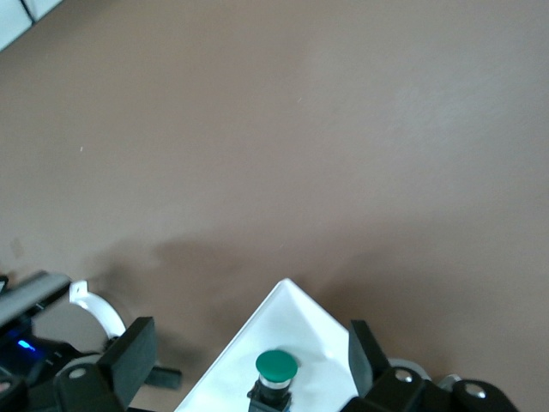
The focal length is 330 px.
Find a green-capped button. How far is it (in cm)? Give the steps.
Pixel: (277, 365)
Edge pixels: (256, 366), (297, 366)
Span in the image = 297 − 256 = 41 px
Real span ≈ 3.8 cm
Depth = focal length × real span ÷ span in the image = 330 × 3.8 ÷ 41 = 30.6 cm
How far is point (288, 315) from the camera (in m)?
0.315
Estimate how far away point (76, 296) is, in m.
0.469
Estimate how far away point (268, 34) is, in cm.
37.4
